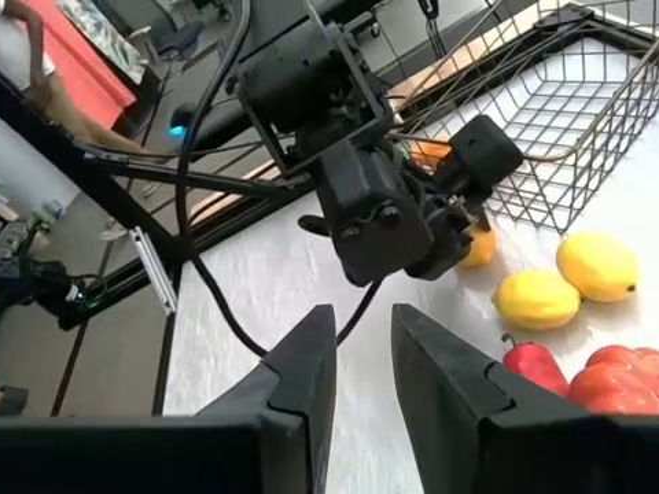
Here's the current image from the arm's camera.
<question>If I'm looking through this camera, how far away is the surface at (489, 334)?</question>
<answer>41.9 centimeters</answer>
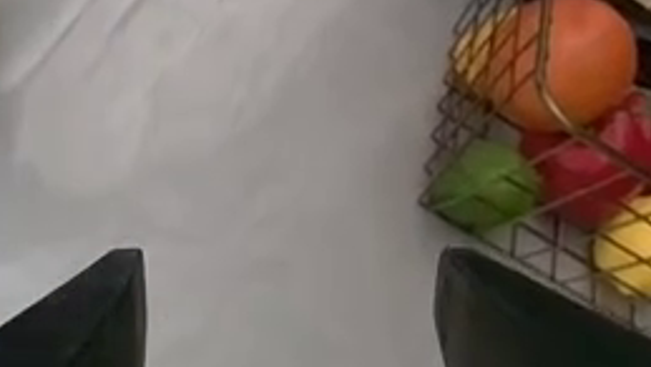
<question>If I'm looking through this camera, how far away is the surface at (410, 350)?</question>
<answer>40.5 centimeters</answer>
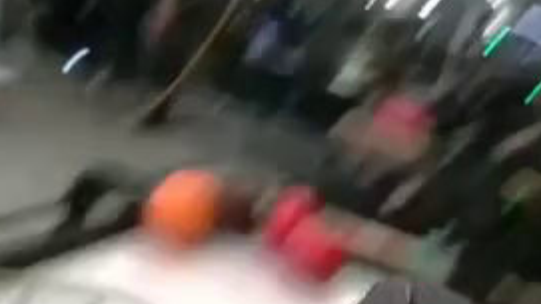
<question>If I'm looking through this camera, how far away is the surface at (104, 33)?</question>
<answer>496.8 centimeters</answer>
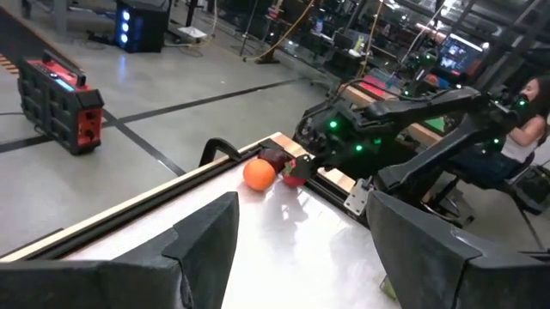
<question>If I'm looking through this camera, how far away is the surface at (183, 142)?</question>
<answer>216.3 centimeters</answer>
